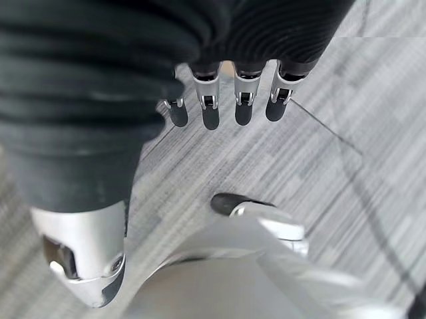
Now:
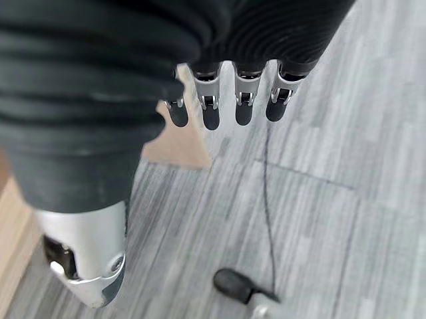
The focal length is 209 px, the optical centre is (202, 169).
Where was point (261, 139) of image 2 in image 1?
hidden
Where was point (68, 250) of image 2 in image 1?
on the gripper
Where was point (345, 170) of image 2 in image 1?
[362, 134]
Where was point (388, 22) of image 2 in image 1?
out of view
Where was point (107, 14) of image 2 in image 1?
on the gripper
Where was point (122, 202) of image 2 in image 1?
on the gripper
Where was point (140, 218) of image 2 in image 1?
hidden
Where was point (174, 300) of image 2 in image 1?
[162, 184]
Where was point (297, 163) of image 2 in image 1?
[320, 111]
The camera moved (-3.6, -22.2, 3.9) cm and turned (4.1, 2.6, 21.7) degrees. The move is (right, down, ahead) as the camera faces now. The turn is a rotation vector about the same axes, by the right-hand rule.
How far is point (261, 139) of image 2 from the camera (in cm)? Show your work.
Same point in image 1: hidden, so can't triangulate
Estimated depth ≈ 63.7 cm
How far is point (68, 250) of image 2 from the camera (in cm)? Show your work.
Same point in image 1: it moves with the camera, so can't triangulate
Estimated depth ≈ 7.0 cm
